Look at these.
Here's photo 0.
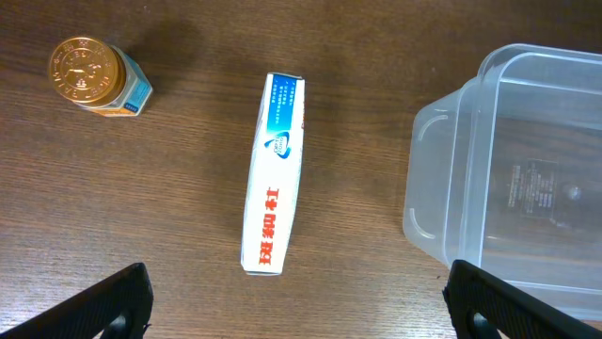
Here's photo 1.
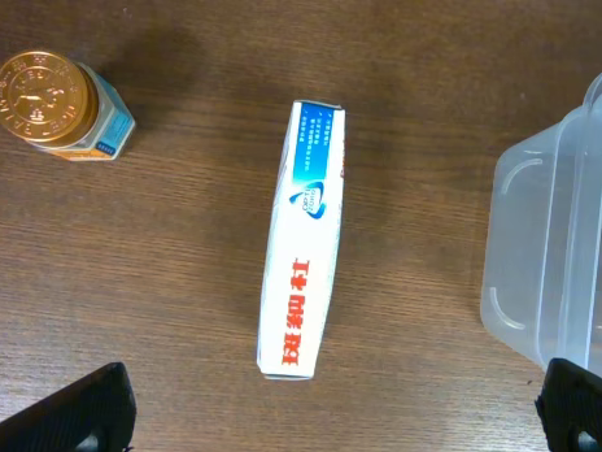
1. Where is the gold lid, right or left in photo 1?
left
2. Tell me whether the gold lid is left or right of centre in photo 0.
left
